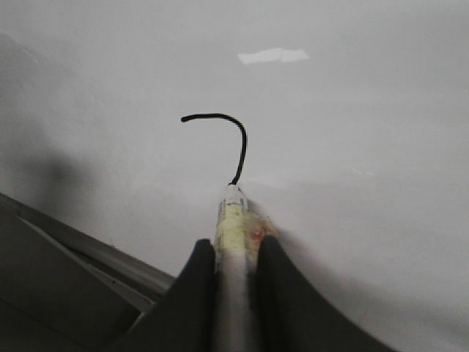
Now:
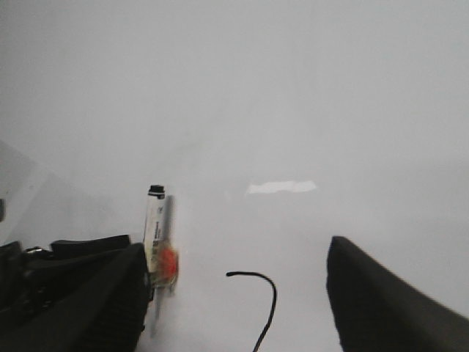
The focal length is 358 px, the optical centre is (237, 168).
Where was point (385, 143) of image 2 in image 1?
out of view
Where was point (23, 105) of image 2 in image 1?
out of view
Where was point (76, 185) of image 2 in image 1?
out of view
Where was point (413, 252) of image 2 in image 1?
out of view
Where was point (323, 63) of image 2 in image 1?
out of view
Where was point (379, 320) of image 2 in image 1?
on the gripper
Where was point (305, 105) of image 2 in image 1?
out of view
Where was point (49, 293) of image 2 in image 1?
out of view
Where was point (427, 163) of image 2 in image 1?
out of view
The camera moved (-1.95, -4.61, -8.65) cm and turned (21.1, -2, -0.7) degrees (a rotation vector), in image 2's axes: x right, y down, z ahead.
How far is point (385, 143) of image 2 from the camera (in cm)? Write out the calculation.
Same point in image 1: out of view, so can't triangulate
Depth ≈ 22.3 cm
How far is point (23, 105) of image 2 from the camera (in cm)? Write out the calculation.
Same point in image 1: out of view, so can't triangulate
Depth ≈ 61.0 cm
